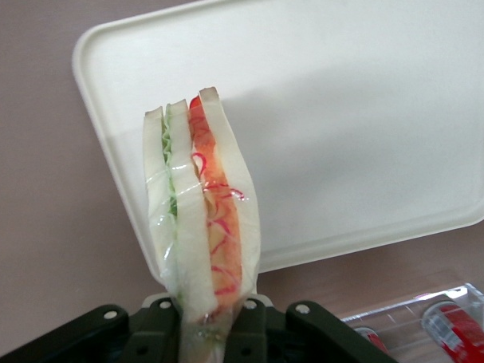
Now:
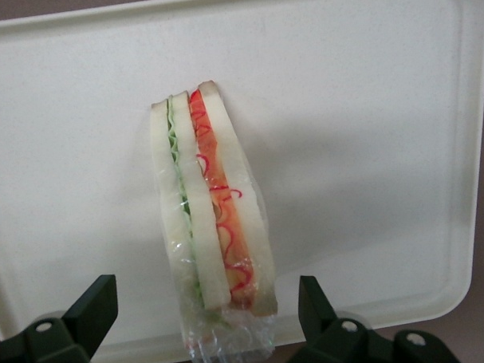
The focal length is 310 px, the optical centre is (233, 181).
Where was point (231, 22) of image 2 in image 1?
out of view
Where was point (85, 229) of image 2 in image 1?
hidden
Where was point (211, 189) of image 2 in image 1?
moved
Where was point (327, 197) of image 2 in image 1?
[390, 134]
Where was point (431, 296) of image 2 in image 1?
[470, 208]
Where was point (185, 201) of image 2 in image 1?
moved
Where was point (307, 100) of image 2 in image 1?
[377, 56]
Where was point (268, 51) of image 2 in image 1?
[348, 19]
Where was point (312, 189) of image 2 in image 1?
[379, 128]
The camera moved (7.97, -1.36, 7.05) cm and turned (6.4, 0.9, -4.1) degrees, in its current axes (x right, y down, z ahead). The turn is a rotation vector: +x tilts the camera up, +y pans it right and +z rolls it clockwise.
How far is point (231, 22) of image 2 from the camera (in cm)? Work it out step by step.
Same point in image 1: out of view, so can't triangulate
Depth by eye ≈ 20.3 cm
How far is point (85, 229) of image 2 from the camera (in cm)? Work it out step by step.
Same point in image 1: hidden, so can't triangulate
Depth by eye ≈ 23.2 cm
